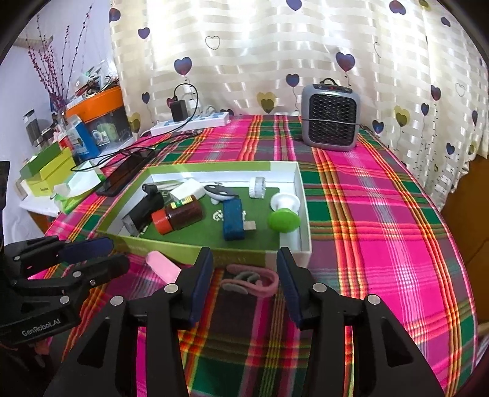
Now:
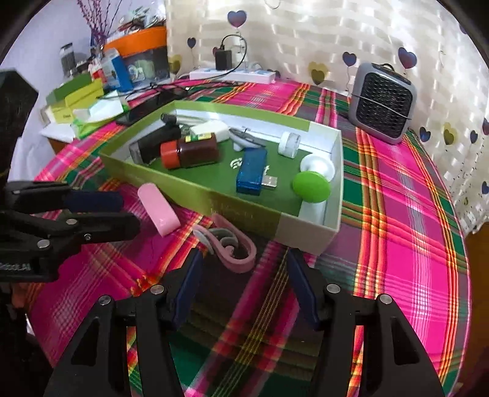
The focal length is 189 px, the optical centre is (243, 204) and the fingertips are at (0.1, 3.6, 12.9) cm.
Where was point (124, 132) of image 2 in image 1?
[113, 207]
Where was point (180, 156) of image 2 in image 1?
[170, 221]
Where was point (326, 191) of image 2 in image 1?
[297, 222]
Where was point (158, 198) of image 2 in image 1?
[165, 262]
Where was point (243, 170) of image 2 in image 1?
[226, 222]
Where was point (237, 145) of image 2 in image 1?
[214, 200]
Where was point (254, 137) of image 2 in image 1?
[226, 187]
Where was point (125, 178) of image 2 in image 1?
[128, 249]
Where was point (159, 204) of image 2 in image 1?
[168, 267]
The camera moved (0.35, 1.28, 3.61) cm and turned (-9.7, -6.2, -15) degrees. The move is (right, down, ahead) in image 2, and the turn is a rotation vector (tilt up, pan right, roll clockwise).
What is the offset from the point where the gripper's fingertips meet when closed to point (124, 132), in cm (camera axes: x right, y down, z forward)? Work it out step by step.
In image 1: (113, 207)
Lens distortion: large, but it has little effect on this depth
Corrected for the turn = (113, 207) rotated by (9.7, 6.2, 15) degrees = (146, 146)
Shift in x = 146 - 124 = 22 px
Pixels from centre = 146 - 243 = -97 px
Depth = (focal length × move right - pixels from centre × move ahead) / shift = (189 × 0.35 - (-97) × 3.61) / 22 = (66.15 - (-350.17)) / 22 = 416.32 / 22 = 18.9 cm
Right of the camera ≈ -14.8 cm
Down from the camera ≈ -9.0 cm
From the fingertips = (right, down, depth) - fingertips = (-14.8, -9.0, 18.9) - (0.1, 3.6, 12.9) = (-14.9, -12.6, 6.0) cm
If I closed now, would that point be between the fingertips? no
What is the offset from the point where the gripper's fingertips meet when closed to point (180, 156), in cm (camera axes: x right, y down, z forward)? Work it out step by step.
In image 1: (170, 221)
Lens distortion: too large to triangulate
Depth by eye ≈ 16.6 cm
Right of the camera ≈ -5.9 cm
Down from the camera ≈ -4.6 cm
From the fingertips = (right, down, depth) - fingertips = (-5.9, -4.6, 16.6) - (0.1, 3.6, 12.9) = (-6.0, -8.2, 3.7) cm
If I closed now, would that point be between the fingertips? no
